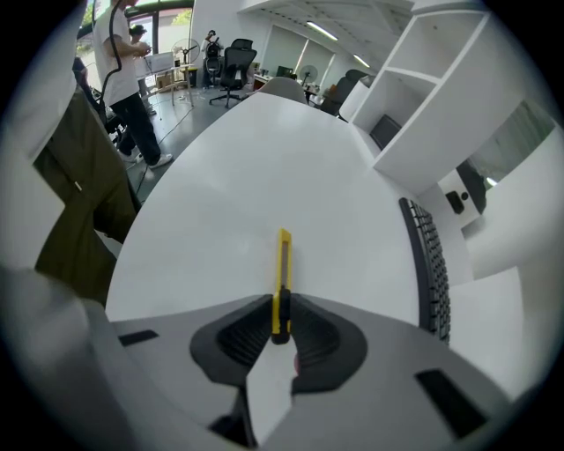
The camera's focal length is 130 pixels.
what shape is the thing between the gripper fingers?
It's long, thin and straight, like a narrow bar.

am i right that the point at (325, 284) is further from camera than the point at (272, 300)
yes

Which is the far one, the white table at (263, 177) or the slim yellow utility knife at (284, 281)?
the white table

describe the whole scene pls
A gripper with black fingers is at a yellow utility knife over a white tabletop, with a dark keyboard and white shelving on the right. Behind it is a bright office with desk chairs, fans and people near the windows at the upper left.

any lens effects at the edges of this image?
Yes, it's a fisheye-style view with dark, rounded corners and visible distortion.

